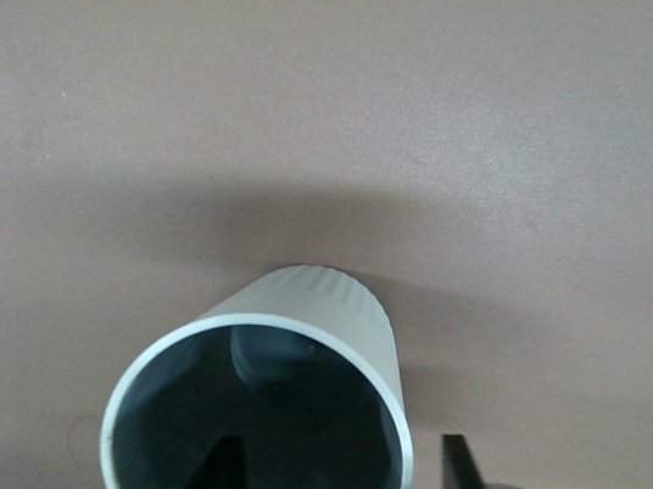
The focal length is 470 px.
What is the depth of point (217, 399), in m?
0.188
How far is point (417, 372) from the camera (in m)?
0.217
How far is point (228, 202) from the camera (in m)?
0.204
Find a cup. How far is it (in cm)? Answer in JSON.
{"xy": [288, 366], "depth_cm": 21.1}
